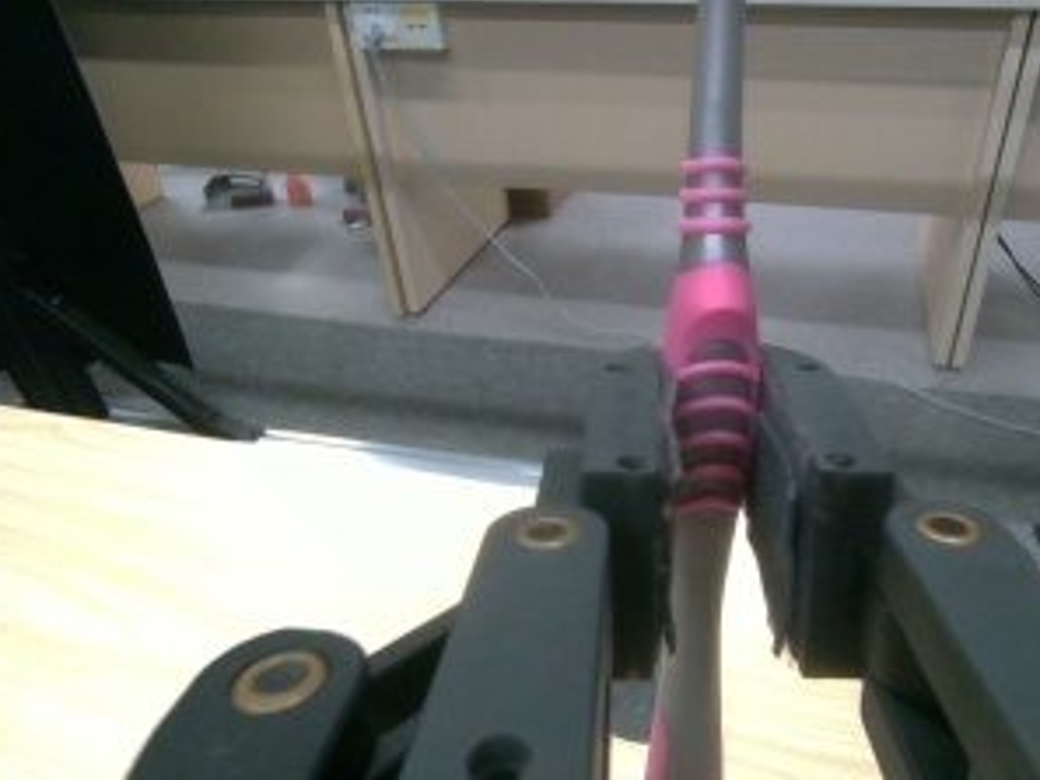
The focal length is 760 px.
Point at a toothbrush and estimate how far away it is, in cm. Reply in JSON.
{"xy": [712, 341], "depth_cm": 9.7}
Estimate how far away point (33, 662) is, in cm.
28.5
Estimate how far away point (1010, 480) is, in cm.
130.5
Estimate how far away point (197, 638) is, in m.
0.293
